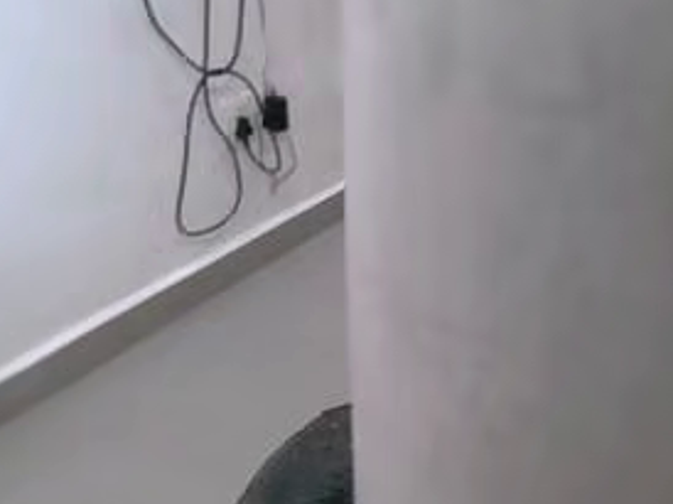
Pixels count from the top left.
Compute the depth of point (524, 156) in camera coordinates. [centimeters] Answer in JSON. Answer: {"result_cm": 5.1}
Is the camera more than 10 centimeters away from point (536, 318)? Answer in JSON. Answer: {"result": false}
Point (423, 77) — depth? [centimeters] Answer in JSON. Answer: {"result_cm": 5.4}
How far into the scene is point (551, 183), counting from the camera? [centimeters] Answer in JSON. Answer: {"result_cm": 5.1}
